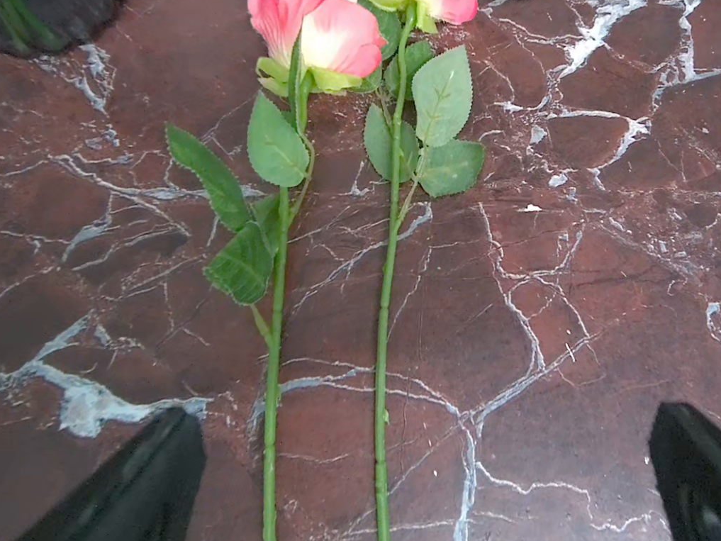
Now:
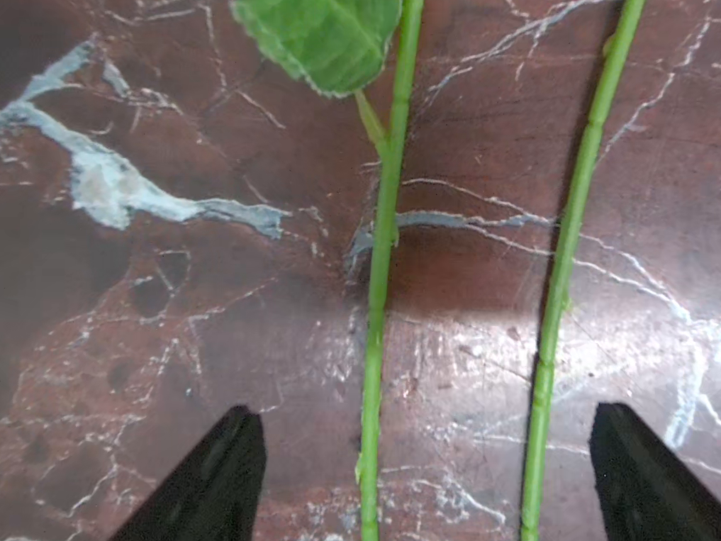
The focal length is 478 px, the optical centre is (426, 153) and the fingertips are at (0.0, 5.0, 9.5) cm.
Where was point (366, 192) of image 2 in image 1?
[260, 375]
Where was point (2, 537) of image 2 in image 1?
out of view
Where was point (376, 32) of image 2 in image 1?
[261, 275]
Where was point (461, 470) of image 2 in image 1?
out of view
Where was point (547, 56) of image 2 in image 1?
[355, 278]
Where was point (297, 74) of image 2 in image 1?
[227, 293]
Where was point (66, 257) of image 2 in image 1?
[47, 468]
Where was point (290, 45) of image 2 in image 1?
[225, 281]
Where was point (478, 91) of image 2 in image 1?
[321, 302]
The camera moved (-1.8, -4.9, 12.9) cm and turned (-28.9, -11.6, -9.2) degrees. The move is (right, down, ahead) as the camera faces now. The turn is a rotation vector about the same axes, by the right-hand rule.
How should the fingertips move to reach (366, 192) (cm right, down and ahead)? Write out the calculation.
Match in image 1: (260, 375)
Lens distortion: small, but non-square pixels can throw off triangulation
Depth by eye: about 14.3 cm
Right of the camera = (x - centre x) * depth / focal length = (366 - 426) * 14.3 / 478 = -1.8 cm
Down from the camera = (y - centre y) * depth / focal length = (192 - 153) * 14.3 / 478 = 1.2 cm
Offset = (right, down, depth) - fingertips = (-1.8, 1.2, 14.3) - (0.0, 5.0, 9.5) = (-1.8, -3.8, 4.8) cm
Is that point where the fingertips would close? no
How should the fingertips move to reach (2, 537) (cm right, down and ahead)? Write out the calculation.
Match in image 1: out of view, so can't triangulate
Depth by eye: about 15.8 cm
Right of the camera: about -14.1 cm
Down from the camera: about 11.9 cm
Offset = (right, down, depth) - fingertips = (-14.1, 11.9, 15.8) - (0.0, 5.0, 9.5) = (-14.1, 6.9, 6.3) cm
Is that point where the fingertips would close? no
